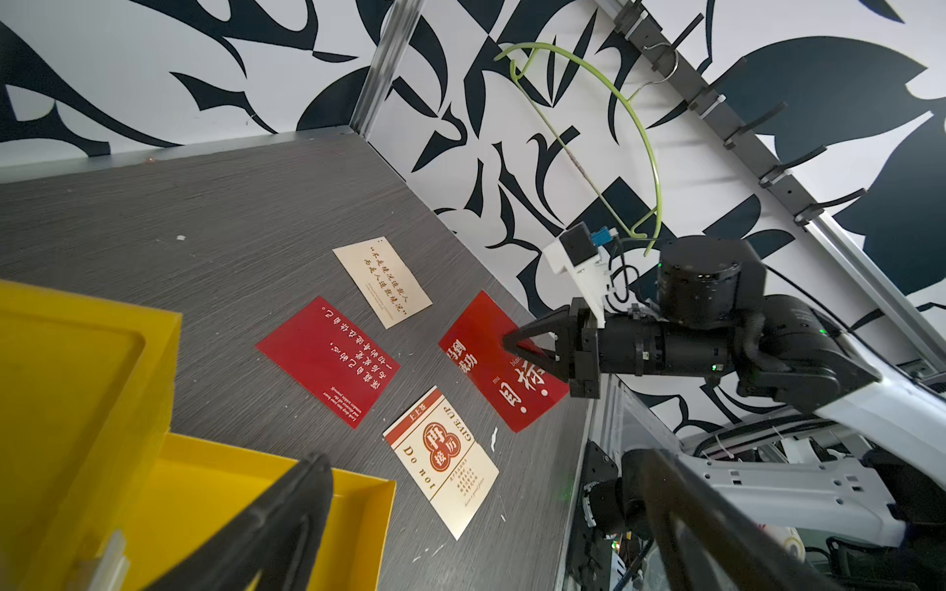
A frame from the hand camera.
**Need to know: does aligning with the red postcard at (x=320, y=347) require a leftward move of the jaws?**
yes

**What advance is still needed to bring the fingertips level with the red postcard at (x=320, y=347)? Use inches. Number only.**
10.6

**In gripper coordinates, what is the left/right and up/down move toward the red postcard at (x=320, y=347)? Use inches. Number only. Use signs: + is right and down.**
(-7.9, 6.4)

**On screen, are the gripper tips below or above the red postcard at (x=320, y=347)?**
below

